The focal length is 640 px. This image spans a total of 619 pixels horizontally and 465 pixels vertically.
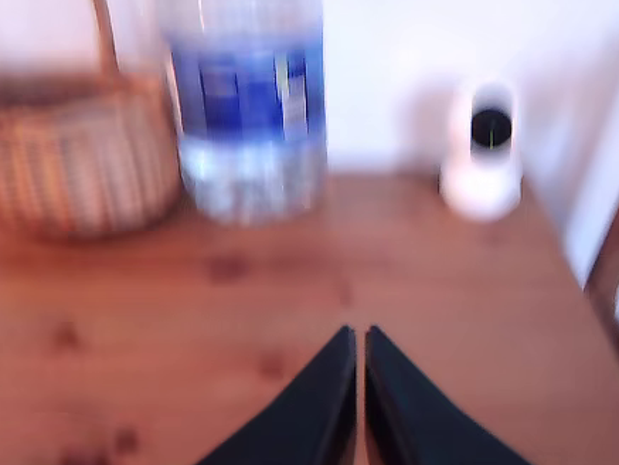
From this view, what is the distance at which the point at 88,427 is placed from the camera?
436mm

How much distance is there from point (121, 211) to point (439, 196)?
33.7 cm

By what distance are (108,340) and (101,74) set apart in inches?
13.73

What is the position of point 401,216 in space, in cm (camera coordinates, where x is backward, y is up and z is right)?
(-67.3, 1.7, 9.7)

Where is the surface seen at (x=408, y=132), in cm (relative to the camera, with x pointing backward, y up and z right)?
(-75.0, 11.8, 11.7)

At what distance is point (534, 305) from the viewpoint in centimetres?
52.8

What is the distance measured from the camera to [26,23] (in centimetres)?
72.1

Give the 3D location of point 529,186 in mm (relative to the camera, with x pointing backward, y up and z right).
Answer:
(-725, 53, 253)

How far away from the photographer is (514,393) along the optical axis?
441 mm

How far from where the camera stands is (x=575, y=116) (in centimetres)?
71.5

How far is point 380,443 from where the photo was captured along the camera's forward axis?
105 millimetres

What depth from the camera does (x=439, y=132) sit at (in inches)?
29.33

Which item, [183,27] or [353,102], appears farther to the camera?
[353,102]

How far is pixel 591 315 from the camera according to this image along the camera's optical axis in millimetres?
513

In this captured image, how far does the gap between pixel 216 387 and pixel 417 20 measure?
43.9cm

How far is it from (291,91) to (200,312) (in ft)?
0.72

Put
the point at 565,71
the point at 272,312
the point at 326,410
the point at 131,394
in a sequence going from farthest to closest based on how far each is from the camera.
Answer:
the point at 565,71 > the point at 272,312 > the point at 131,394 > the point at 326,410

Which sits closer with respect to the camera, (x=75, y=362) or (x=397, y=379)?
(x=397, y=379)

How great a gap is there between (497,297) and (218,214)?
299mm

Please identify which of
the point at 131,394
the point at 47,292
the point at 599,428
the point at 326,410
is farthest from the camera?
the point at 47,292

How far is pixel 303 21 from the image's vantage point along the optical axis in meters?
0.61

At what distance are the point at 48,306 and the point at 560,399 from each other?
41.1cm

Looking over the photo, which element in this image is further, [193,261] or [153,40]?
[153,40]
